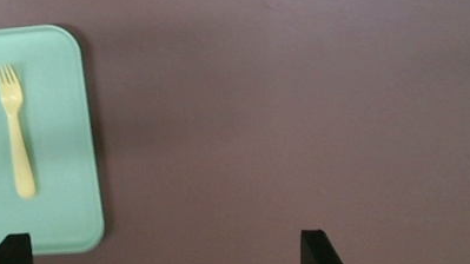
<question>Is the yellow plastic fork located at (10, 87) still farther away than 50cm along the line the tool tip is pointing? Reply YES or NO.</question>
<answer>NO</answer>
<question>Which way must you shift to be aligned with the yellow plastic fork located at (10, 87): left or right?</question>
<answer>left</answer>
